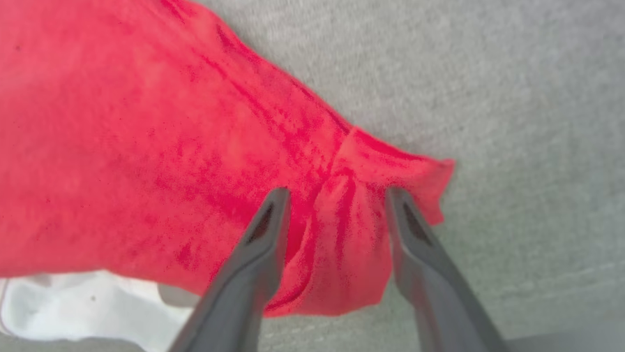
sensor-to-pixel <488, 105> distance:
108 mm
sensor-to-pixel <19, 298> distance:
180 mm
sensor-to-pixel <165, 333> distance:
153 mm
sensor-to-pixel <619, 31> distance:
95 mm
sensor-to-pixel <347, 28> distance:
123 mm
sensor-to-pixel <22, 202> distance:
178 mm
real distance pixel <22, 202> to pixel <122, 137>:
70 mm
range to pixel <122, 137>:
162 mm
